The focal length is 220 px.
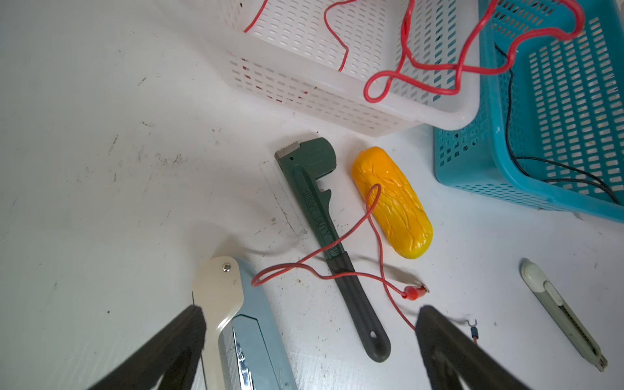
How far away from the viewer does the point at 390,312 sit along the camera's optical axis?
0.782 feet

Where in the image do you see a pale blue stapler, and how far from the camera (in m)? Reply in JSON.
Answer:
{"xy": [243, 321], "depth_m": 0.168}

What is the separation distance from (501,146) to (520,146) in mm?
246

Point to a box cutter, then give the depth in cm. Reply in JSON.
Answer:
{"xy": [561, 314], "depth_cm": 28.6}

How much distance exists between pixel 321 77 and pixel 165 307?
0.217m

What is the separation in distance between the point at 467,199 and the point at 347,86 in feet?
0.822

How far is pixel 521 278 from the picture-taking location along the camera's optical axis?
0.973 feet

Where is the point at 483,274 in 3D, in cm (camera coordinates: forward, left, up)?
(28.2, -22.3, -9.7)

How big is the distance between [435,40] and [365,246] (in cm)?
22.5

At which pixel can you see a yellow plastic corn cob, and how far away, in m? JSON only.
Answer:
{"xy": [392, 202], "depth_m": 0.223}

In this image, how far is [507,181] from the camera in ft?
0.604

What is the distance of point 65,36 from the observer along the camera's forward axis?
21.2 centimetres

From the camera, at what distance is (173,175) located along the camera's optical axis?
8.30 inches

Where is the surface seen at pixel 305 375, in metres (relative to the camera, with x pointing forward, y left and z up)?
(0.204, 0.006, -0.159)

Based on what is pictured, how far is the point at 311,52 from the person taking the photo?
28.0 centimetres

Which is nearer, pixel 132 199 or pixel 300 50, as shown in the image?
pixel 132 199

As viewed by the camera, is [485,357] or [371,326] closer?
[485,357]

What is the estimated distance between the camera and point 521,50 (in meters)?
0.391

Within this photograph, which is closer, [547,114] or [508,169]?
[508,169]

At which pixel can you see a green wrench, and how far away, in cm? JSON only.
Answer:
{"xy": [314, 202], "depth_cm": 22.8}

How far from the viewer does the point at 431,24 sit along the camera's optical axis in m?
0.250
